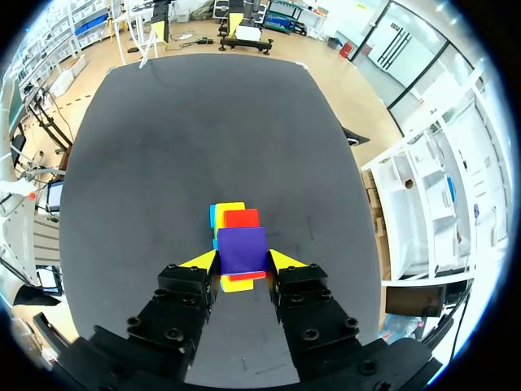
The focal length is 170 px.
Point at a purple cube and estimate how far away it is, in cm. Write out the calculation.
Pixel: (242, 246)
Edge pixels: (219, 251), (267, 248)
Size in the image = √((267 - 219)² + (251 - 248)²) = 48 px
True size ≈ 3.3 cm
Depth = focal length × true size / size in the image = 170 × 3.3 / 48 = 11.7 cm
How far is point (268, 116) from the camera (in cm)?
34.8
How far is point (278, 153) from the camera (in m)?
0.318
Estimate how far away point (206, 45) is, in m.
1.719
